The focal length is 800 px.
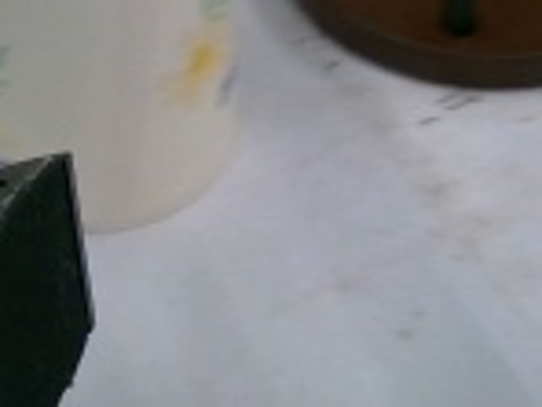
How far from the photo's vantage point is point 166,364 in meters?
0.145

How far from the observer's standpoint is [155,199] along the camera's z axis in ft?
0.519

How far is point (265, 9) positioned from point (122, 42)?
0.084 metres

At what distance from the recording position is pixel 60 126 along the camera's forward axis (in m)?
0.134

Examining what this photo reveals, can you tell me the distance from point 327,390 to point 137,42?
0.067 meters

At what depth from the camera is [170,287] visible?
0.155 metres

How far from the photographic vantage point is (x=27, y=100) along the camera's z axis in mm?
128

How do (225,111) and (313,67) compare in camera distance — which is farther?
(313,67)

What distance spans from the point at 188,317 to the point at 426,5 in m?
0.089

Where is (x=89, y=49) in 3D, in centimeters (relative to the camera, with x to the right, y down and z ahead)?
(-2.6, -2.3, 12.1)

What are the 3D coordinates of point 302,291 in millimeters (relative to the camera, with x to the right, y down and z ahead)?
(6, 17, 152)

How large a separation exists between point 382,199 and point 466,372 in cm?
4.1

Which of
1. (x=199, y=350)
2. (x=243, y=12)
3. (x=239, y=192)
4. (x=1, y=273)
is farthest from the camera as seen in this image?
(x=243, y=12)

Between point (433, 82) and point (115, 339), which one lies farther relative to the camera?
point (433, 82)

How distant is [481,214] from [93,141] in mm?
77

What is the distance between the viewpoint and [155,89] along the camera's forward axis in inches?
5.28

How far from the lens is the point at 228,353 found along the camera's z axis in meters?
0.145

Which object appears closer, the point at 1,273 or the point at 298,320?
the point at 1,273

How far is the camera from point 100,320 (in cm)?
15.2

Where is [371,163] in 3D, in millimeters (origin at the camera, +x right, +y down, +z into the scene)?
(22, -8, 169)

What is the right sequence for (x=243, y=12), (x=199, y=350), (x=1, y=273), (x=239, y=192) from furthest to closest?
1. (x=243, y=12)
2. (x=239, y=192)
3. (x=199, y=350)
4. (x=1, y=273)

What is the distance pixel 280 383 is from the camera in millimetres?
141
